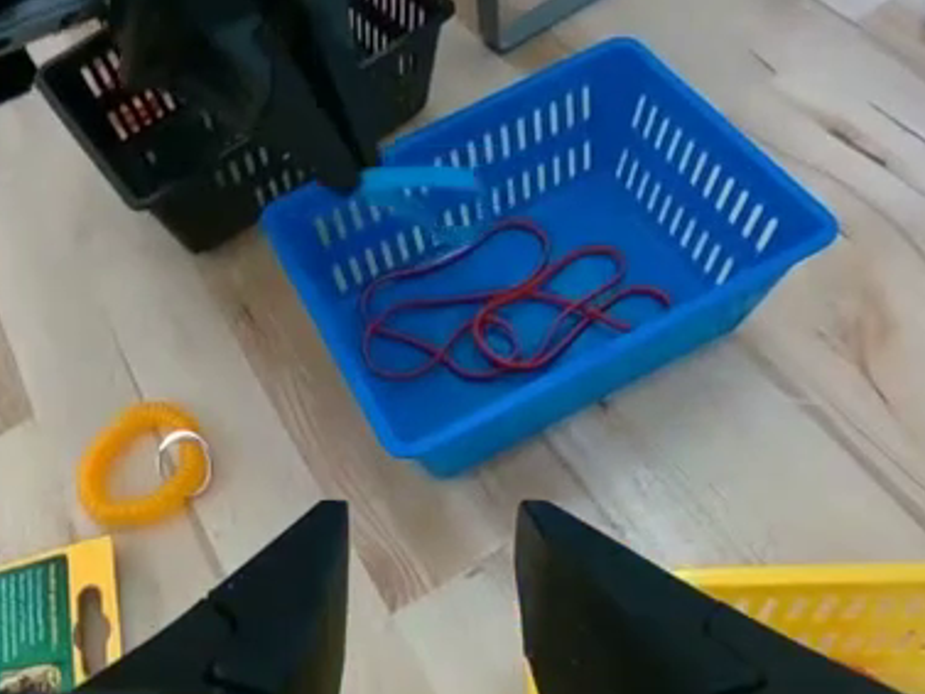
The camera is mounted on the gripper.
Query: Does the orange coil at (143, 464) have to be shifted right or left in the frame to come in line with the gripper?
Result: right
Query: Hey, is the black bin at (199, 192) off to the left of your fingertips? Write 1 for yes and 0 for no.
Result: 1
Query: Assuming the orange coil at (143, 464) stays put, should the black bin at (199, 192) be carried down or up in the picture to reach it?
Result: down
